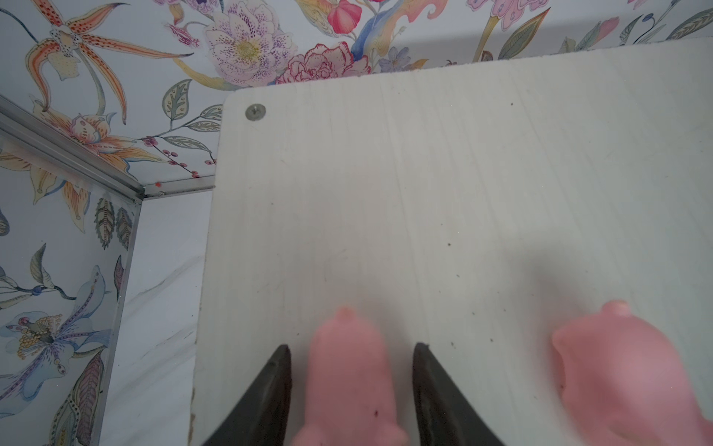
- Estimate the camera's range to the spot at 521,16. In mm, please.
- About 365 millimetres.
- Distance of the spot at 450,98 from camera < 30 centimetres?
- Yes
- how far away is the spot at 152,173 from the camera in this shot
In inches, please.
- Roughly 21 inches from the viewpoint.
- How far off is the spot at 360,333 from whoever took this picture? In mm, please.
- Maybe 80 millimetres.
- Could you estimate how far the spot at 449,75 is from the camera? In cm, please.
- Close to 15 centimetres.
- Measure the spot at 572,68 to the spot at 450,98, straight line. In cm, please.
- Around 8 centimetres, point to point.
